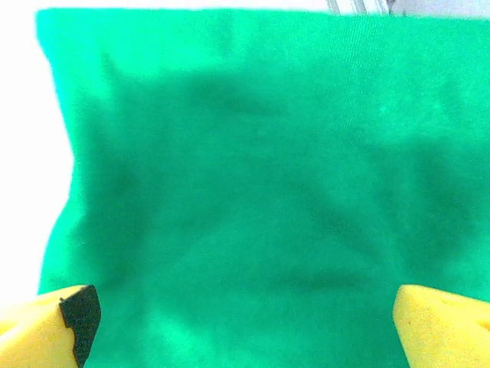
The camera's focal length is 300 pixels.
The distance from the gripper fingertips to the green shirt at pixel x=252, y=169 is what?
[a] 6 cm [b] 4 cm
a
